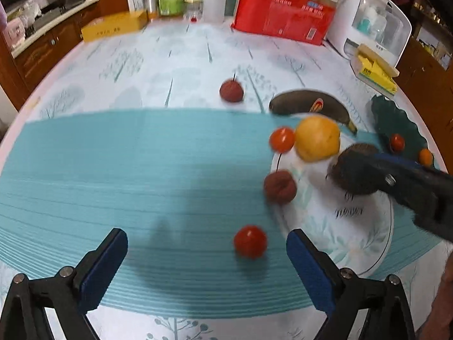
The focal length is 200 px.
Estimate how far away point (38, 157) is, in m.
0.195
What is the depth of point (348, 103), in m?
0.276
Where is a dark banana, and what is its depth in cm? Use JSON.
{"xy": [311, 105], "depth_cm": 22.6}
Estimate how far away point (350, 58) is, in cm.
39.3
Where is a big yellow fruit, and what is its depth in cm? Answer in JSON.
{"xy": [318, 138], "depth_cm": 16.9}
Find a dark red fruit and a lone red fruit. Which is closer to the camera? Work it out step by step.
Dark red fruit: at (280, 187), depth ≈ 16.0 cm
Lone red fruit: at (231, 91), depth ≈ 22.8 cm
Depths: 16.0 < 22.8
Closer: dark red fruit
